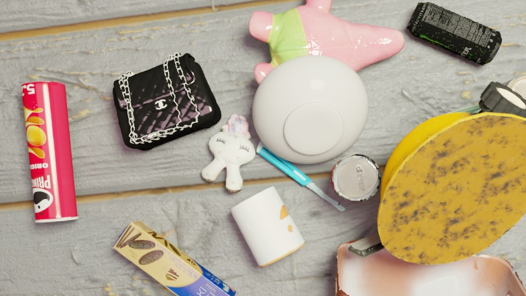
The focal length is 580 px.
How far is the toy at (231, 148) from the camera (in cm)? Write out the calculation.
Opposite edges: (238, 114), (211, 182)
True size across the view ≈ 11.7 cm
Apparent size = √((238 - 211)² + (182 - 114)²) = 73 px
Depth = focal length · true size / apparent size = 580 · 11.7 / 73 = 93.0 cm
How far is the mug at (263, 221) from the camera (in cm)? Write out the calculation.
Opposite edges: (251, 196), (283, 258)
True size across the view ≈ 11.0 cm
Apparent size = √((283 - 251)² + (258 - 196)²) = 70 px
Depth = focal length · true size / apparent size = 580 · 11.0 / 70 = 91.1 cm
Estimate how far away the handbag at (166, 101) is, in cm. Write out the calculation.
Opposite edges: (118, 122), (210, 86)
True size across the view ≈ 15.3 cm
Apparent size = √((210 - 118)² + (122 - 86)²) = 99 px
Depth = focal length · true size / apparent size = 580 · 15.3 / 99 = 89.6 cm
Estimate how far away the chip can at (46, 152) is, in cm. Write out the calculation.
Opposite edges: (43, 81), (56, 222)
True size across the view ≈ 22.9 cm
Apparent size = √((56 - 43)² + (222 - 81)²) = 142 px
Depth = focal length · true size / apparent size = 580 · 22.9 / 142 = 93.5 cm
